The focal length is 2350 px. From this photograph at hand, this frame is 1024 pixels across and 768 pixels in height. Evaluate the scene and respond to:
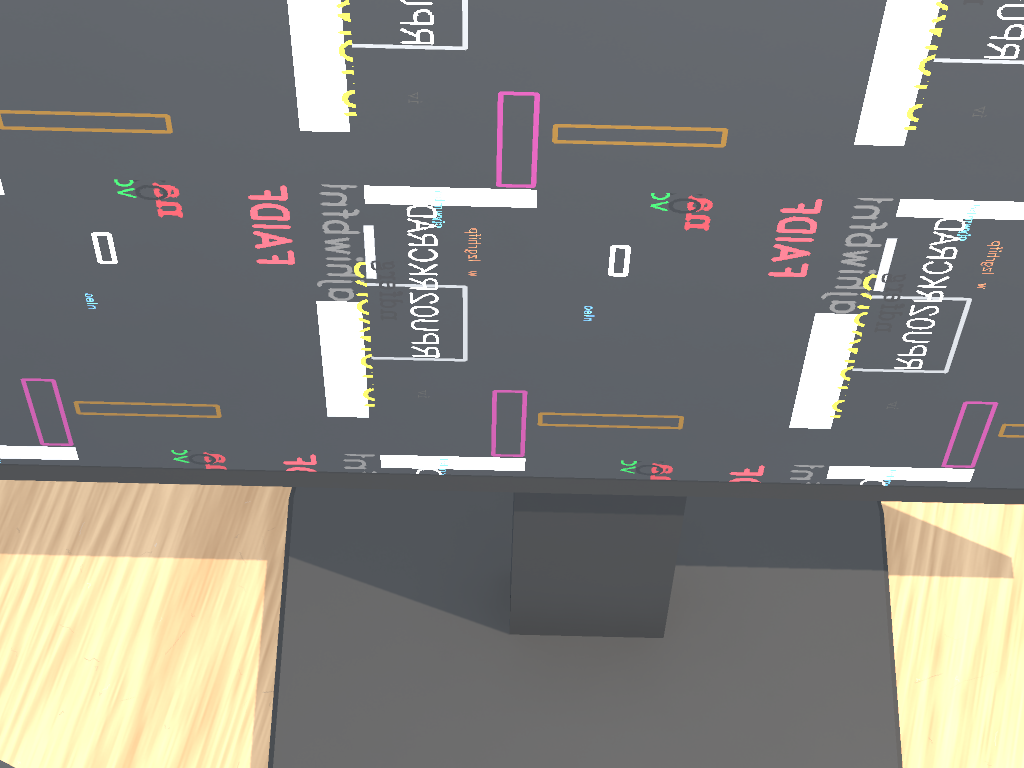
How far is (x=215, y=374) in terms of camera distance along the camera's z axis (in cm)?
67.4

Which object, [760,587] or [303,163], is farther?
[760,587]

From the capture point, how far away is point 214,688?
0.837 metres

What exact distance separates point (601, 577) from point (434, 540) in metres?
0.083

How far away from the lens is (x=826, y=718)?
824 millimetres

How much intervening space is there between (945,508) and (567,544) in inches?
6.91

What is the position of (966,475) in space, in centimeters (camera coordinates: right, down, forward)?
(13.8, 2.8, 71.6)

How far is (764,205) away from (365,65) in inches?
4.43

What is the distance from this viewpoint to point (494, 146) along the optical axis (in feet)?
1.907

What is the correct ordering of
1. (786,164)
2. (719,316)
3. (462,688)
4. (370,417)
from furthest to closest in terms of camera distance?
1. (462,688)
2. (370,417)
3. (719,316)
4. (786,164)

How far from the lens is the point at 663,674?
831 mm

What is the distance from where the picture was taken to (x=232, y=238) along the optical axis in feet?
2.023

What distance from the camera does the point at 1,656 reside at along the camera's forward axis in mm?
842

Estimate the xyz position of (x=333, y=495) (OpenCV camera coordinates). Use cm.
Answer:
(-6.6, 4.1, 86.7)

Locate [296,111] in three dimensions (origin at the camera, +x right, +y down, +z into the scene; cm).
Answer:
(-5.2, -6.6, 57.1)

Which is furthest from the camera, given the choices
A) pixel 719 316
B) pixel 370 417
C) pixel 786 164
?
pixel 370 417

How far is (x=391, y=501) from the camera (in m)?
0.866

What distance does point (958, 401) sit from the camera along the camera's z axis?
2.229 feet

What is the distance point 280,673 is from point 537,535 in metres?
0.117

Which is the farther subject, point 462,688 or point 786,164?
point 462,688

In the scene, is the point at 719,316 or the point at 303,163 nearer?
the point at 303,163

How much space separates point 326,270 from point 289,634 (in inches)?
9.54

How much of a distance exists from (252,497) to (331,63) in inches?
13.69
